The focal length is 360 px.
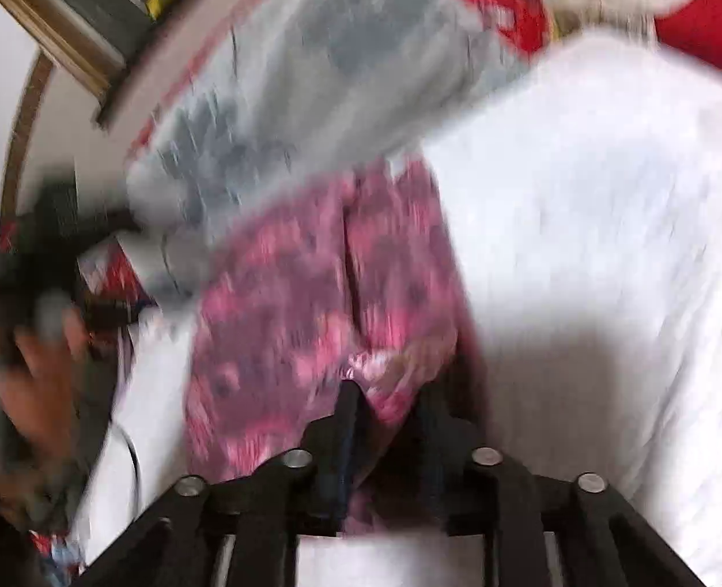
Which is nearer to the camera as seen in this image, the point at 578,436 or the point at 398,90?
the point at 578,436

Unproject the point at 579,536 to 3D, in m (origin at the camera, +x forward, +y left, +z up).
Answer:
(0.049, -0.044, -0.050)

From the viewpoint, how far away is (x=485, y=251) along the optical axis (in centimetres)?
20.3

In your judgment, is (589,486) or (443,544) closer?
(589,486)

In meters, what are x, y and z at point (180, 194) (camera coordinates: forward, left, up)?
(0.424, 0.247, 0.134)

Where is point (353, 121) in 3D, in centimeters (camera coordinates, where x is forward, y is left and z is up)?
(33.7, 1.0, 17.7)

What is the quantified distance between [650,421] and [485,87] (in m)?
0.33

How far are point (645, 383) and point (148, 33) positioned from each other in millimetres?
950

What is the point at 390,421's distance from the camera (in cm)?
10.5

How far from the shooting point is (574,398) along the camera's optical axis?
0.399ft

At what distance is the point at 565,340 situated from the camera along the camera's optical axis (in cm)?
13.8

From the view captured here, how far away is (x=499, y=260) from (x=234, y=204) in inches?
13.15

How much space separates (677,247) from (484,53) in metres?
0.28

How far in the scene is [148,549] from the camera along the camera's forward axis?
0.05 metres

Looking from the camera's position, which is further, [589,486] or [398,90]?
[398,90]

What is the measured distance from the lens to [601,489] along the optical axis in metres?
0.06

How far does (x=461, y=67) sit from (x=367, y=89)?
0.10m

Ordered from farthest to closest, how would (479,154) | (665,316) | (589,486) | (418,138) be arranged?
(418,138), (479,154), (665,316), (589,486)

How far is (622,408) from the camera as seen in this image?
105 mm

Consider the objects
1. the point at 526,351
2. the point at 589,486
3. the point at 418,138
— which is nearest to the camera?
the point at 589,486

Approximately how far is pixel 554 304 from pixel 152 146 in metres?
0.52

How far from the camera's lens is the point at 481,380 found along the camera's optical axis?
157 mm

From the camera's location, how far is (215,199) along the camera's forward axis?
41.4cm
